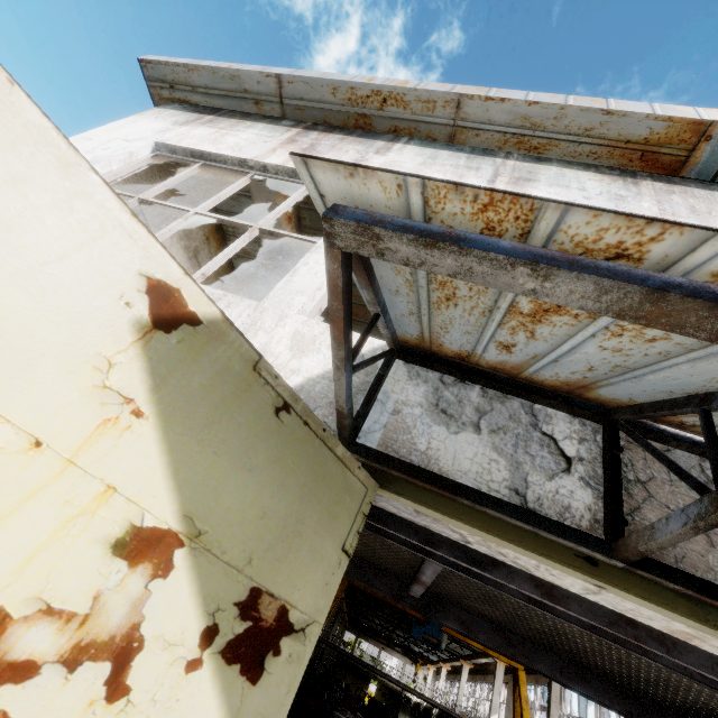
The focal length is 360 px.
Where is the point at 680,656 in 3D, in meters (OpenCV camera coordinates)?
(1.69, 1.57, 1.89)

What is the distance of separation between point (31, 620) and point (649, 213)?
5852 millimetres

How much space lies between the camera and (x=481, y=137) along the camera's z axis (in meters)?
5.60

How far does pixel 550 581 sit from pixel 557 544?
331mm

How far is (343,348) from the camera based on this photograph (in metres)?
1.43

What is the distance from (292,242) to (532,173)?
3.99 metres

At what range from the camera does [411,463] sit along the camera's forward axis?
6.70 ft

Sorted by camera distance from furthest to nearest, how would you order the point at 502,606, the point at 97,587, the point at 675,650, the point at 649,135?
1. the point at 649,135
2. the point at 502,606
3. the point at 675,650
4. the point at 97,587

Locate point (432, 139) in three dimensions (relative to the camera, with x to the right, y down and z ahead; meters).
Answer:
(1.20, -3.59, 5.88)

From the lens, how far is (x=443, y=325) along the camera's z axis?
6.16 ft

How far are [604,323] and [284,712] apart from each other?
1.87 meters

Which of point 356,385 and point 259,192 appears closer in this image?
point 356,385

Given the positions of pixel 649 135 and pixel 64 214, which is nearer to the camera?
pixel 64 214

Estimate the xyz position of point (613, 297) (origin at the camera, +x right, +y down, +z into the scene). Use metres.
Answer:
(0.62, -0.15, 0.87)

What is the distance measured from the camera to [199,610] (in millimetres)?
1201

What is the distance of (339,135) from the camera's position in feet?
19.3

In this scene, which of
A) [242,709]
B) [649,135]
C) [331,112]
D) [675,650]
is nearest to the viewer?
[242,709]

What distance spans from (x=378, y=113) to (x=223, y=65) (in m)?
3.02

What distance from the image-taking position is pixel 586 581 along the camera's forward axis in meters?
1.79

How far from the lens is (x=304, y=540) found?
5.13 ft

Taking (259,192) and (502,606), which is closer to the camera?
(502,606)

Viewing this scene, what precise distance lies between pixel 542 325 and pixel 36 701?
6.20ft

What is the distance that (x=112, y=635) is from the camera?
102 centimetres
